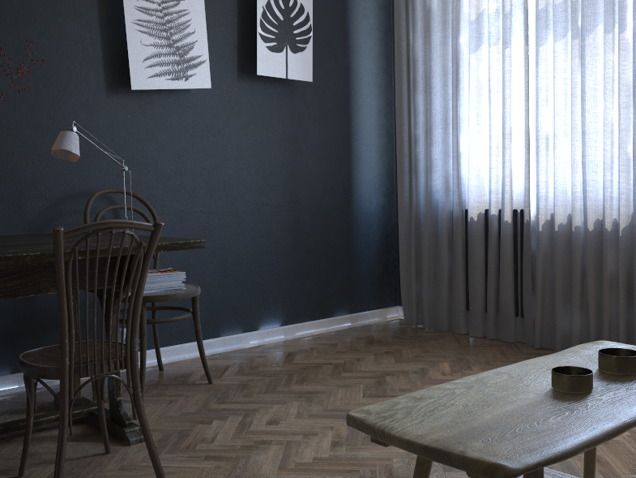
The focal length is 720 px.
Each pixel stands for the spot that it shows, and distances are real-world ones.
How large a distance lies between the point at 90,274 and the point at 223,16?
203 cm

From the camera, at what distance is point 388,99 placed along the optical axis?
4.80 m

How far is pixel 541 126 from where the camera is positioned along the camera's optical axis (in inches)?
149

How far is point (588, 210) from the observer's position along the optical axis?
3615 millimetres

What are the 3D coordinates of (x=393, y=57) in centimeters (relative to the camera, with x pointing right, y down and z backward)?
(50, -120, -481)

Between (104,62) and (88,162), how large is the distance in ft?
1.64

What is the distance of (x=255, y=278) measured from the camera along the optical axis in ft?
13.6

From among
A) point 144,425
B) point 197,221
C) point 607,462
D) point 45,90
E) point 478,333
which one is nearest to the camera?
point 144,425

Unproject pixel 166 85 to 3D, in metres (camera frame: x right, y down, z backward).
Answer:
(-0.77, -0.78, -3.62)

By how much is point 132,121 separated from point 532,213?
7.06 feet

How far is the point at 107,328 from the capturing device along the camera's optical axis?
262cm

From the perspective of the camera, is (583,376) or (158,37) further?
(158,37)

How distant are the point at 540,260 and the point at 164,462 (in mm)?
2325

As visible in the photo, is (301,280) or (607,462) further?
(301,280)

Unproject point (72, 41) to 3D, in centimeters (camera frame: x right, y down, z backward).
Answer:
(-117, -94, -338)

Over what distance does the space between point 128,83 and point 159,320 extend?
4.12 ft

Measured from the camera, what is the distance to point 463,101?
424 cm

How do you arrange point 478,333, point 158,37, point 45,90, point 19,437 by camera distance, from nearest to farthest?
1. point 19,437
2. point 45,90
3. point 158,37
4. point 478,333

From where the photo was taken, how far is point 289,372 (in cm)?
350

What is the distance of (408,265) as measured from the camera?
457cm

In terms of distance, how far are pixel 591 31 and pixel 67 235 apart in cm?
278

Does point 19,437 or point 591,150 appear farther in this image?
point 591,150

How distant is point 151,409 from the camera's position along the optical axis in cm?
293
